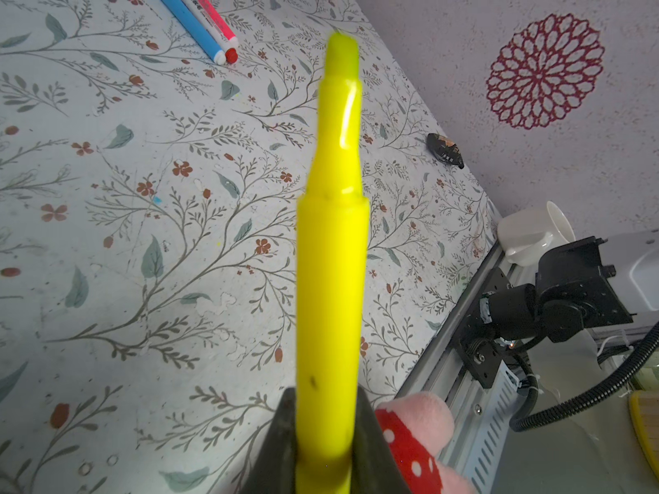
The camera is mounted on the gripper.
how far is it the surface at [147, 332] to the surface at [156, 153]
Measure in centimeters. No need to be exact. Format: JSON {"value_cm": 14}
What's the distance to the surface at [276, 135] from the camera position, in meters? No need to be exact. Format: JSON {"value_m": 0.32}
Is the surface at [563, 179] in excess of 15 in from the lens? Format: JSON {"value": true}
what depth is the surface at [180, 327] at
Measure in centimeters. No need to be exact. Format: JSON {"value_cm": 20}
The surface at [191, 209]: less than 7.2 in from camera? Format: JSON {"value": false}
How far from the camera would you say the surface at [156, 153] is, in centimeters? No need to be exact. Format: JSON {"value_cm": 24}
